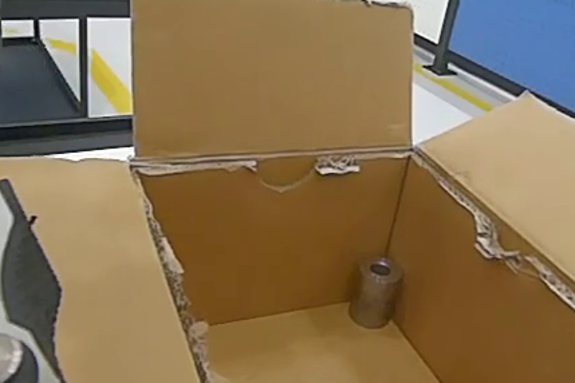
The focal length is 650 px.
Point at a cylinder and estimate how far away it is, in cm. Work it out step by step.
Pixel: (378, 293)
Edges: (368, 328), (385, 257)
Size in the image = sqrt((385 - 368)**2 + (328 - 257)**2) = 73 px
Actual size ~ 6.1 cm
Distance = focal length * actual size / size in the image = 650 * 6.1 / 73 = 54.3 cm
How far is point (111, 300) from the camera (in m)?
0.308
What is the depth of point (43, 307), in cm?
10.3
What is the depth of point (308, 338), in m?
0.534
